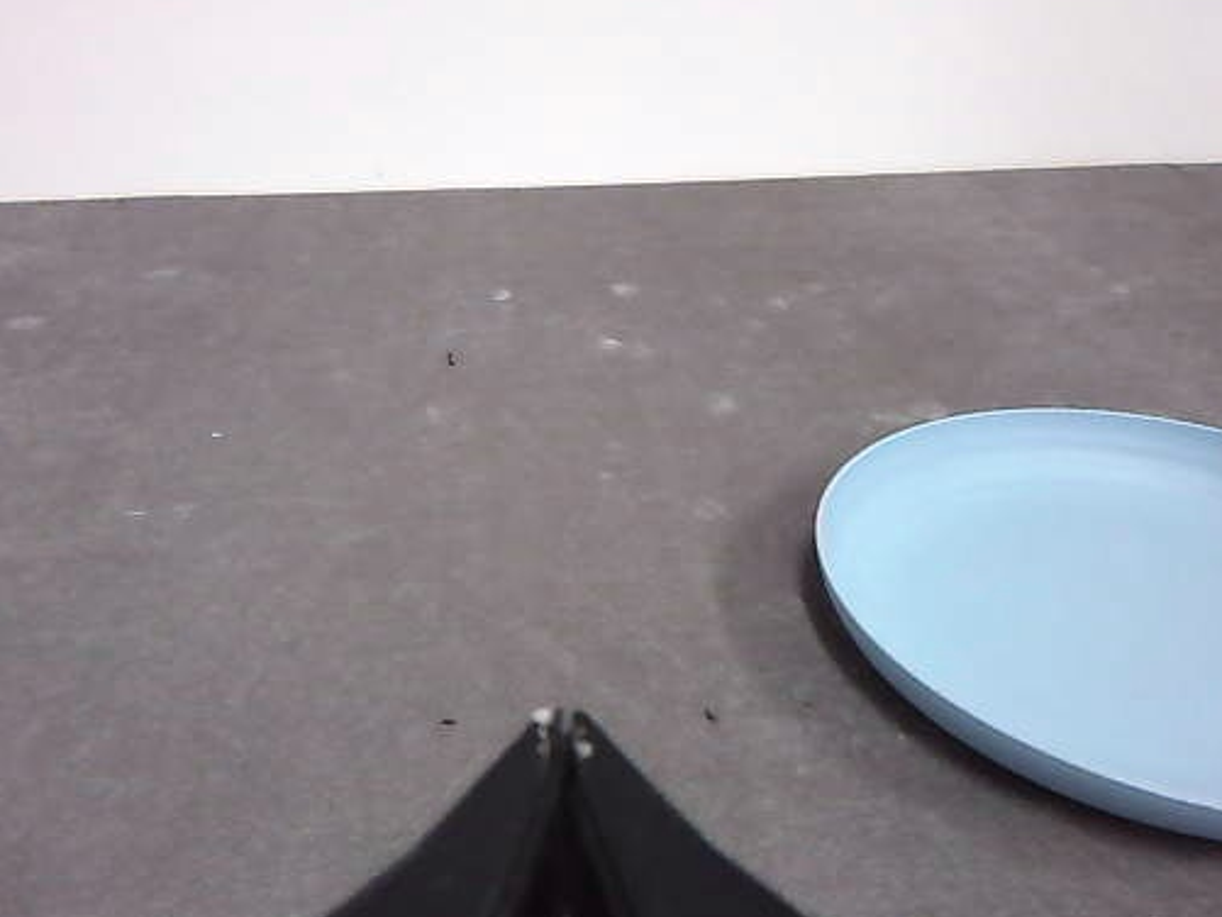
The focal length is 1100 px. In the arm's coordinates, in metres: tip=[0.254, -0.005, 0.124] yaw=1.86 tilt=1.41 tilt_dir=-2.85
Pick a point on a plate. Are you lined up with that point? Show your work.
Plate: at (1096, 601)
Spot straight below the gripper: below the picture
Error right in the picture ≈ 0.167 m
Error up in the picture ≈ 0.189 m
Picture right, in the arm's axes = (cos(yaw), sin(yaw)) = (cos(1.86), sin(1.86)) = (-0.285, 0.958)
Picture up, in the arm's axes = (-sin(yaw), cos(yaw)) = (-0.958, -0.285)
Move = error right * picture right + error up * picture up = 0.167 * (-0.285, 0.958) + 0.189 * (-0.958, -0.285) = (-0.229, 0.106) m
Target = tip + move = (0.254, -0.005) + (-0.229, 0.106) = (0.025, 0.101) m
Length of the move = sqrt((-0.229)^2 + 0.106^2) = 0.252 m
Lined up (within 0.02 m)? 0.252 >= 0.02, so no
